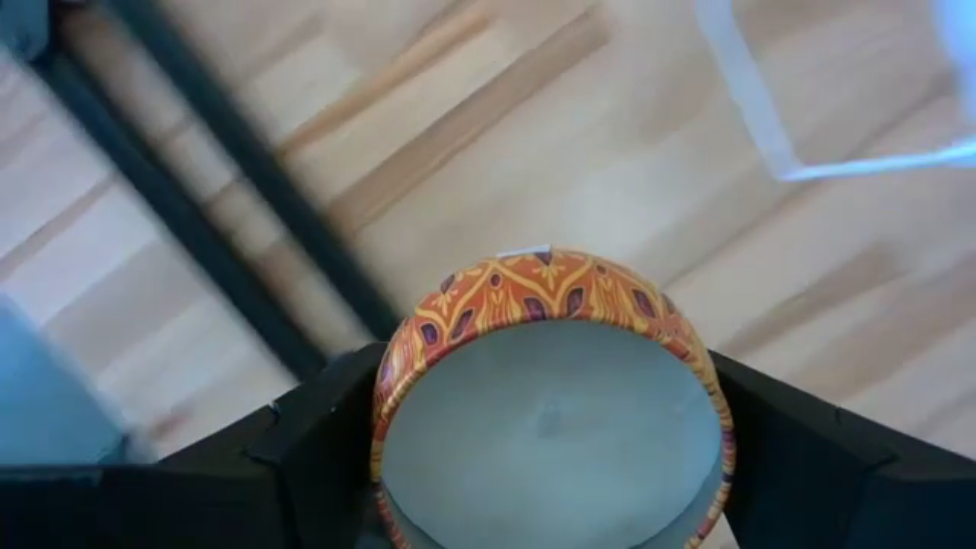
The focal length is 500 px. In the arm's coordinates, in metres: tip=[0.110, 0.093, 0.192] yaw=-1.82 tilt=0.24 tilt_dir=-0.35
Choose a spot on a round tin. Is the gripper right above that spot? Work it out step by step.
Round tin: at (549, 410)
Where the gripper would land: (537, 365)
Error right in the picture ≈ 0.000 m
Error up in the picture ≈ -0.002 m
Picture right, in the arm's axes = (cos(yaw), sin(yaw)) = (cos(-1.82), sin(-1.82)) = (-0.247, -0.969)
Picture up, in the arm's axes = (-sin(yaw), cos(yaw)) = (0.969, -0.247)
Move = error right × picture right + error up × picture up = 0.000 × (-0.247, -0.969) + (-0.002) × (0.969, -0.247) = (-0.002, 0.000) m
Target = tip + move = (0.110, 0.093) + (-0.002, 0.000) = (0.108, 0.093) m
Distance to move = √((-0.002)² + 0.000²) = 0.002 m
Lined up (within 0.02 m)? 0.002 < 0.02, so yes
